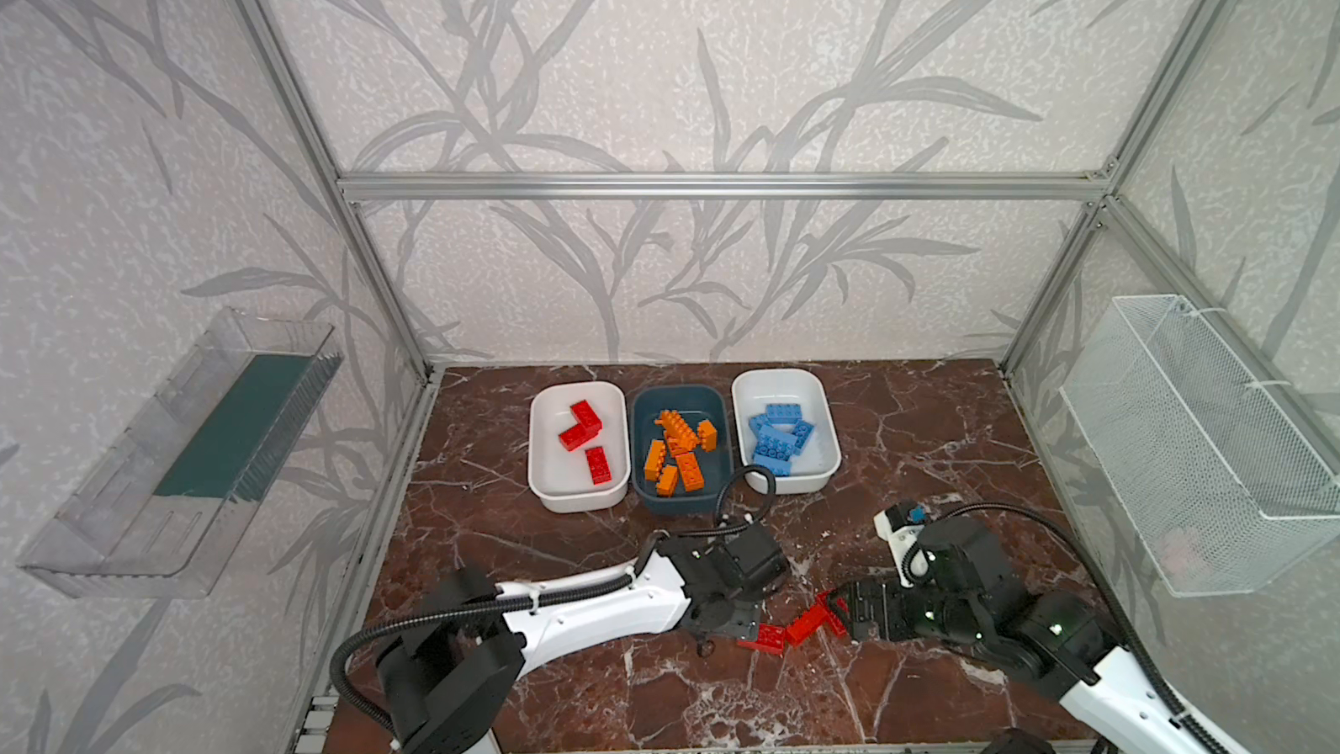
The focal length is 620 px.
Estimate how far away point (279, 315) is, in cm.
86.5
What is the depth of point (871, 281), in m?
1.134
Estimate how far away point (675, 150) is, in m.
0.938
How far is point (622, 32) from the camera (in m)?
0.817
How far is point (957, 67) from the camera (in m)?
0.855
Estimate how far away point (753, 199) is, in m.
1.007
